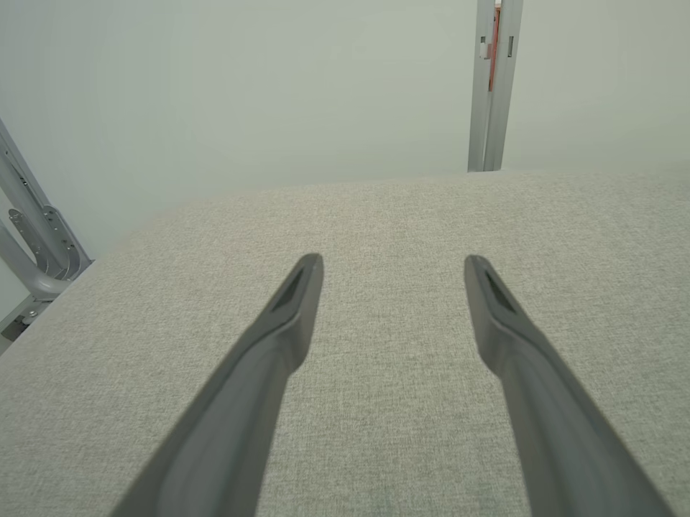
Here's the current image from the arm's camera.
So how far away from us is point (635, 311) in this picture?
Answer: Depth: 8.6 in.
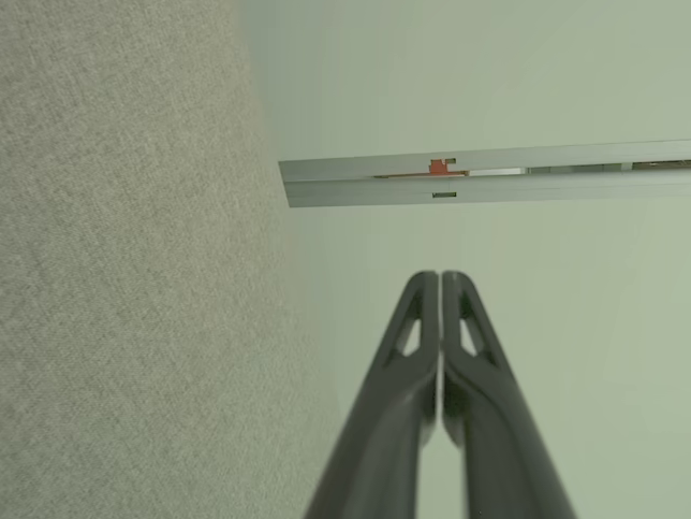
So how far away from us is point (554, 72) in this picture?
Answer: Depth: 22.8 in.
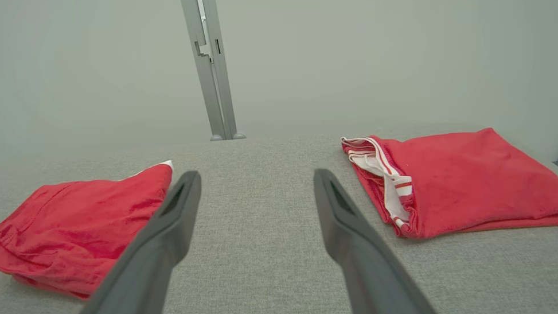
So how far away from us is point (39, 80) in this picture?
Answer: Depth: 28.9 in.
